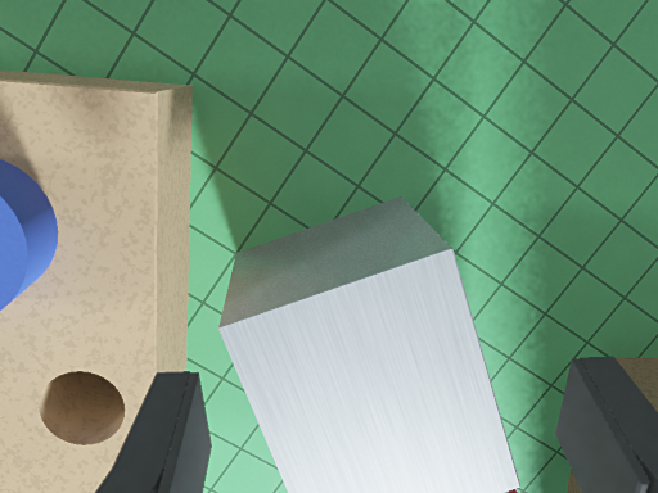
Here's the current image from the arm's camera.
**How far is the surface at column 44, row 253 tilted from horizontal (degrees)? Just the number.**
90

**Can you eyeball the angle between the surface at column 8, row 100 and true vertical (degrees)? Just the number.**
90

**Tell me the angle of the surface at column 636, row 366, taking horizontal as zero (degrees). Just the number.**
90

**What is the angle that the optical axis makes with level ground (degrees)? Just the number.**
73

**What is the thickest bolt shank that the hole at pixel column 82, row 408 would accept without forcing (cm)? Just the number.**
2.1

